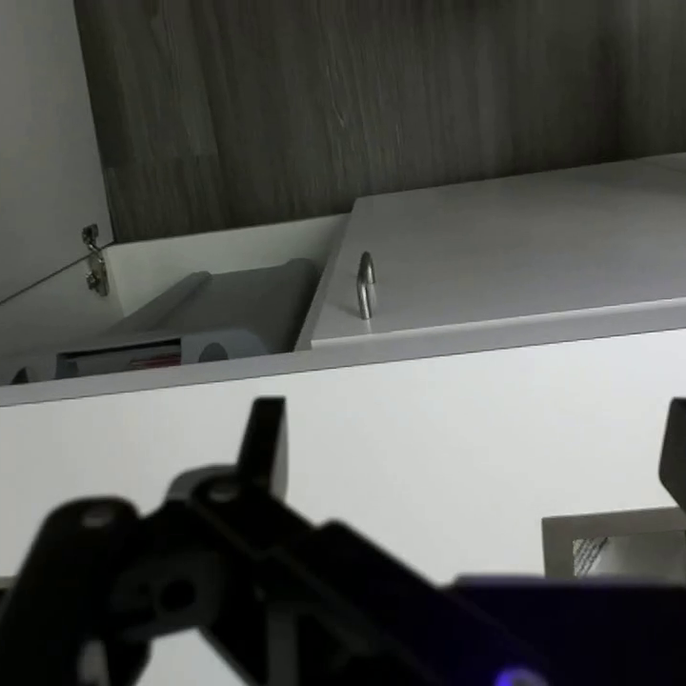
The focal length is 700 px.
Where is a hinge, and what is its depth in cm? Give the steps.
Location: (96, 277)
Edges: (89, 225), (99, 294)
Size in the image = √((99 - 89)² + (294 - 225)²) = 70 px
Actual size ≈ 11.3 cm
Depth = focal length × actual size / size in the image = 700 × 11.3 / 70 = 113.0 cm
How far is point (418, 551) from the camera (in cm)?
47.9
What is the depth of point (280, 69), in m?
1.24
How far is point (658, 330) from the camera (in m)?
0.43
